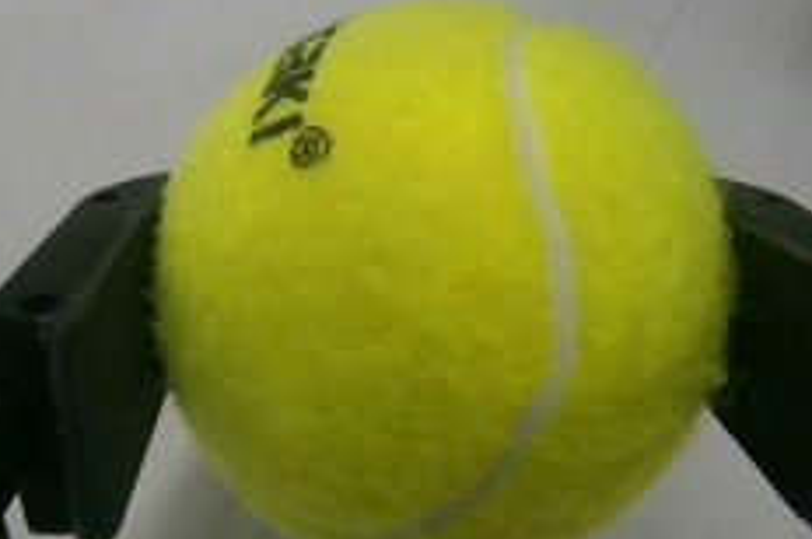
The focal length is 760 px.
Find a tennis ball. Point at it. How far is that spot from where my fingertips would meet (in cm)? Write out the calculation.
Where the fingertips would meet: at (411, 261), depth ≈ 10.8 cm
Tennis ball: at (442, 243), depth ≈ 7.4 cm
Ahead = object depth − fingertip depth = 7.4 − 10.8 = -3.4 cm
Right of the fingertips ≈ 0.2 cm
Down from the fingertips ≈ 0.0 cm
Straight-line distance = √(ahead² + right² + down²) = √((-3.4)² + 0.2² + 0.0²) = 3.4 cm
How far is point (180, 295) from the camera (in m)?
0.088
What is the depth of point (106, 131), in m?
0.159
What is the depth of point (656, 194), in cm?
8.1
